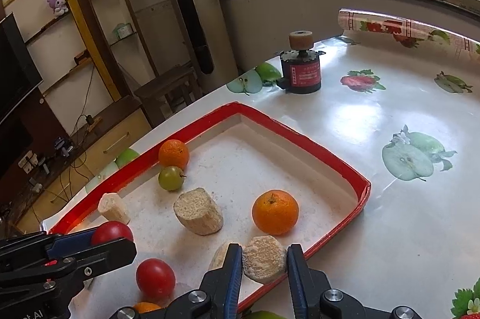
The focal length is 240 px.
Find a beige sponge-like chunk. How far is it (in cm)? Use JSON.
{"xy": [263, 258], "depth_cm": 11.3}
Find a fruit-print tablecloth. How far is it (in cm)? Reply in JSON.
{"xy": [412, 194], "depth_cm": 19.2}
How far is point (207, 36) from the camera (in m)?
1.520
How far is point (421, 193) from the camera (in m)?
0.190
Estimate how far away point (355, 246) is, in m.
0.175
